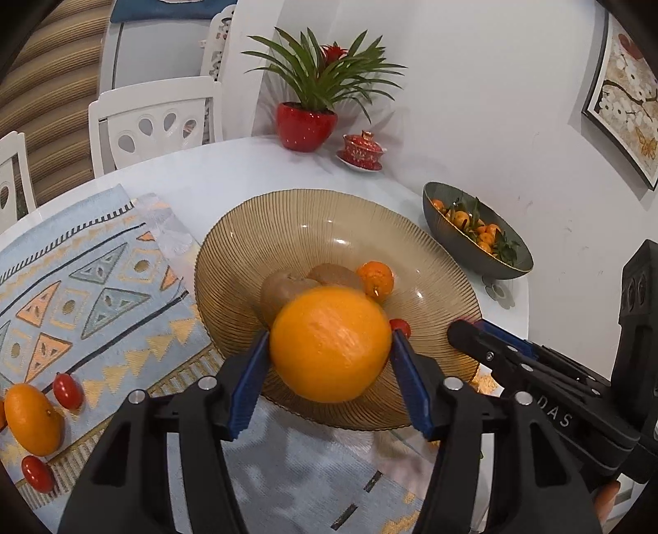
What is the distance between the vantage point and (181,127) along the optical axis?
493 mm

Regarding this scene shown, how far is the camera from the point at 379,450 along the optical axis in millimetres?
165

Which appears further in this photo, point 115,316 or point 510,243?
point 510,243

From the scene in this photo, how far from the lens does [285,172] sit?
483mm

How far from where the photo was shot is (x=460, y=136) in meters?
0.474

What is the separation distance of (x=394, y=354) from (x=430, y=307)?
19.1 cm

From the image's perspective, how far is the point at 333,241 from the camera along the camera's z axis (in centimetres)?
31.8

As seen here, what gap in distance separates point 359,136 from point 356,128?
111 millimetres

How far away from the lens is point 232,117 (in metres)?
0.615

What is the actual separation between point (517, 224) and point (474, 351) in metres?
0.533

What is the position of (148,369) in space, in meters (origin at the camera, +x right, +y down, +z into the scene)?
(-0.148, 0.080, 0.158)

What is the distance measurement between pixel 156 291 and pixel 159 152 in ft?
1.595

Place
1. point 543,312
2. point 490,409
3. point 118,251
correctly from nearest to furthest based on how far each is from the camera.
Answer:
point 490,409 → point 118,251 → point 543,312

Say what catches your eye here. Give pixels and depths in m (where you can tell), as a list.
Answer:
- big orange [329,345]: 0.095 m
- ribbed amber glass bowl [329,214]

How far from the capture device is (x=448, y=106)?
452mm

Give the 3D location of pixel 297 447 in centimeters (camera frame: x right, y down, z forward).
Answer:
(-2.4, 12.9, 15.4)

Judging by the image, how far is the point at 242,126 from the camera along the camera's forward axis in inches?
23.96

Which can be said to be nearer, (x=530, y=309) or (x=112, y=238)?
(x=112, y=238)
